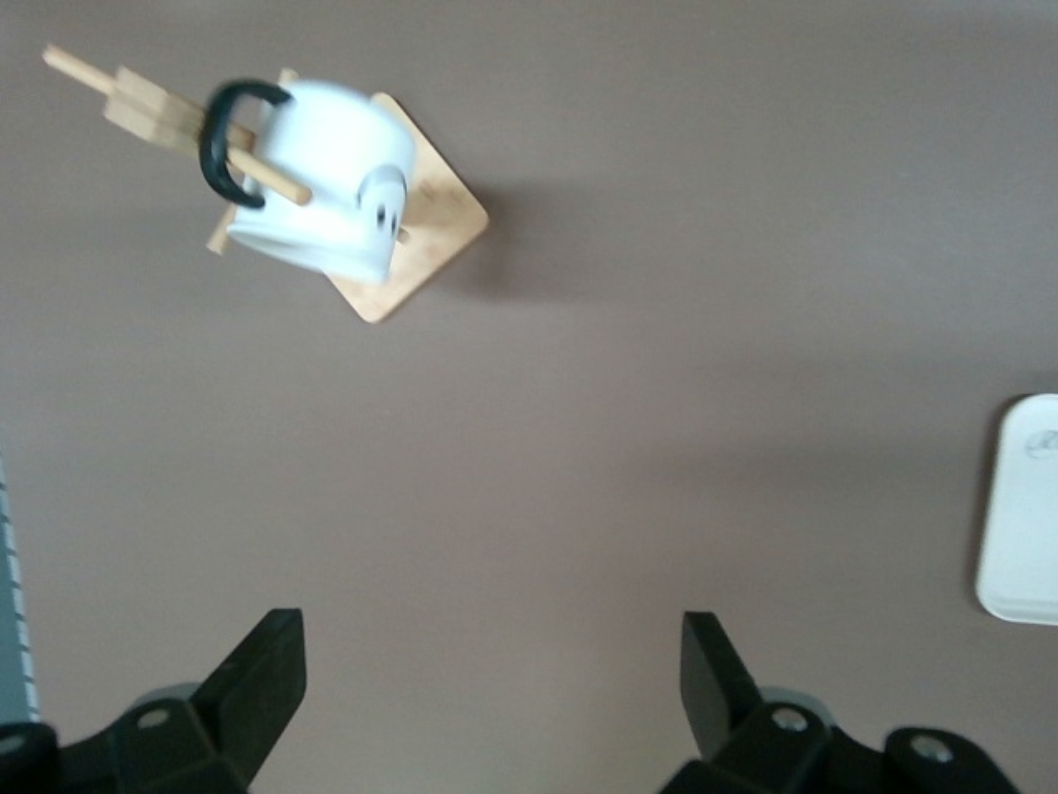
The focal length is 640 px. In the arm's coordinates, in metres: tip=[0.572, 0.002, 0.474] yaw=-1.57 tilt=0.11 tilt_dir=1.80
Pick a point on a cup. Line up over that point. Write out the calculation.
Cup: pixel (324, 136)
Spot straight below the gripper: (576, 412)
Gap right in the picture ≈ -0.115 m
Gap up in the picture ≈ 0.184 m
Picture right, in the arm's axes = (cos(yaw), sin(yaw)) = (cos(-1.57), sin(-1.57)) = (0.001, -1.000)
Picture up, in the arm's axes = (-sin(yaw), cos(yaw)) = (1.000, 0.001)
Move = gap right × picture right + gap up × picture up = -0.115 × (0.001, -1.000) + 0.184 × (1.000, 0.001) = (0.184, 0.115) m
Target = tip + move = (0.572, 0.002) + (0.184, 0.115) = (0.756, 0.117) m
Distance to move = √(0.184² + 0.115²) = 0.217 m
Already lined up (within 0.02 m)? 0.217 ≥ 0.02, so no
